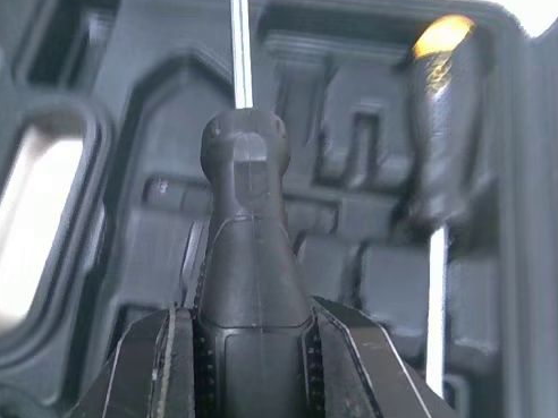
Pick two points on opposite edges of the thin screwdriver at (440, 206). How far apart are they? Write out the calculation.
Actual span ≈ 1.8 cm
Opposite edges: (411, 206), (466, 206)
Span in pixels = 466 - 411 = 55 px
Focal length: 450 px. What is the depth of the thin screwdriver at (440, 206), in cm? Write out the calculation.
Distance = focal length * actual span / span in pixels = 450 * 1.8 / 55 = 14.7 cm
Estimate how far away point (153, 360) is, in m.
0.07
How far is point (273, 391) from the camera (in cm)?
7.6
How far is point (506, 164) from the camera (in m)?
0.15
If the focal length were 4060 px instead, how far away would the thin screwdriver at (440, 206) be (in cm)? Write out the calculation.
Distance = focal length * actual span / span in pixels = 4060 * 1.8 / 55 = 132.9 cm
